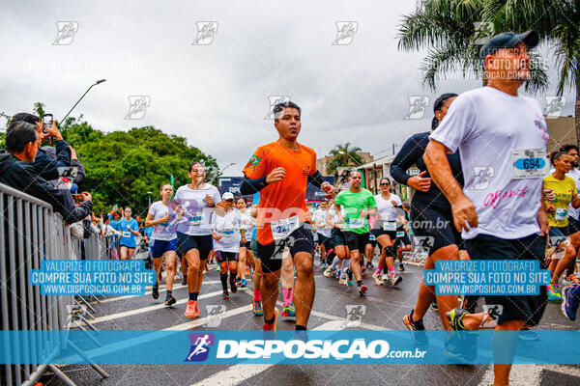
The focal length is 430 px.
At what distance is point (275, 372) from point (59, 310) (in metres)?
2.05

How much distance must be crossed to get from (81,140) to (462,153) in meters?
48.8

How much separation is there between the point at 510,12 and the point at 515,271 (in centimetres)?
1216

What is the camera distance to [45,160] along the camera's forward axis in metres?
3.82

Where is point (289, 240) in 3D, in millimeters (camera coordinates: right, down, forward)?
(-5, 482, 4316)

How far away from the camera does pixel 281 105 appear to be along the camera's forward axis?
444cm

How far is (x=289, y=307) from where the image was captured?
6.13 metres

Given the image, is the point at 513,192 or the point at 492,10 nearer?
the point at 513,192

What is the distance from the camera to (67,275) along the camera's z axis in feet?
13.5

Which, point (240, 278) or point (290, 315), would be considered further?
point (240, 278)

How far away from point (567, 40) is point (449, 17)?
4.58m

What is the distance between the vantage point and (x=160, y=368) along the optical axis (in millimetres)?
3811

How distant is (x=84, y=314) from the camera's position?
6.57 meters

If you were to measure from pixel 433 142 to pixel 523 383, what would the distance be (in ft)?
6.11

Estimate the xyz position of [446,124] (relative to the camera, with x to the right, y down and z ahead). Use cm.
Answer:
(102, -45, 280)

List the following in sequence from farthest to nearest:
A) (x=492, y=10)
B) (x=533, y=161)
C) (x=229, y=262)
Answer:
(x=492, y=10)
(x=229, y=262)
(x=533, y=161)

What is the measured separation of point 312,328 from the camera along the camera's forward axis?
4.99m

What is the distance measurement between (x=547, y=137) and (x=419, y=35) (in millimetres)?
14453

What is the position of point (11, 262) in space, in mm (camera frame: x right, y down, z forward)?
(-1788, 449, 2746)

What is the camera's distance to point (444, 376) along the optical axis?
326cm

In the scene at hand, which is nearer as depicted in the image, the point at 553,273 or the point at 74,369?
the point at 74,369

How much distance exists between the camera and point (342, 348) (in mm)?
4141

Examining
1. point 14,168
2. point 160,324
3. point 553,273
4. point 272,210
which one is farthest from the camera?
point 553,273
